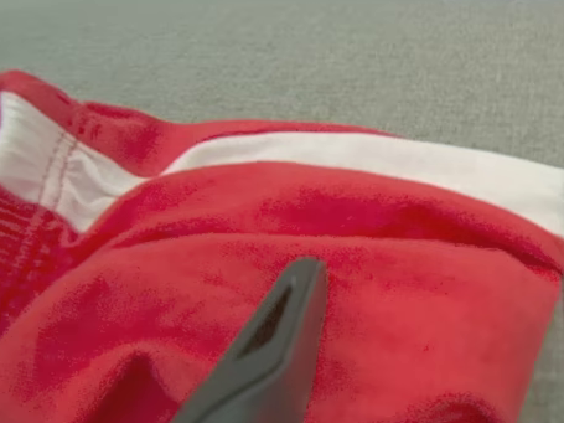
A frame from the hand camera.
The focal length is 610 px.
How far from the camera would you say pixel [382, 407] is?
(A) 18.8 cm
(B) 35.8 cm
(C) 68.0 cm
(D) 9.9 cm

(D) 9.9 cm

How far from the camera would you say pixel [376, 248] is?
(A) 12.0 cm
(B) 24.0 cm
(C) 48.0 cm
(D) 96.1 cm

(A) 12.0 cm

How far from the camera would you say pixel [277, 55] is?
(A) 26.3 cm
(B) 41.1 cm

(A) 26.3 cm

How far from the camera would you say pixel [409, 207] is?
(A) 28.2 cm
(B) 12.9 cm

(B) 12.9 cm

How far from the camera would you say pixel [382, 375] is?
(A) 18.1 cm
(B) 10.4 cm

(B) 10.4 cm

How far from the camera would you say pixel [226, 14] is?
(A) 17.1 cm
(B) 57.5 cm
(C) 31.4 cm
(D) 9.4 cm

(C) 31.4 cm

